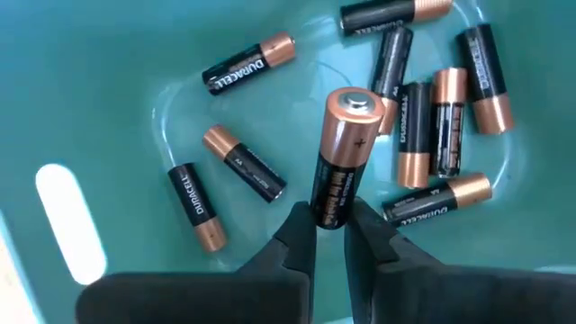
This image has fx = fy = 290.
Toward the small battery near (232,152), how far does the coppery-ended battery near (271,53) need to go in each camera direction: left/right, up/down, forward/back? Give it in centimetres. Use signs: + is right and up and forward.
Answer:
[-2.0, -4.7, 0.7]
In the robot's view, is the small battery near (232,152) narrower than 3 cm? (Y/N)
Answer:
Y
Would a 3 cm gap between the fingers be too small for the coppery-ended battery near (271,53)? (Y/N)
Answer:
N
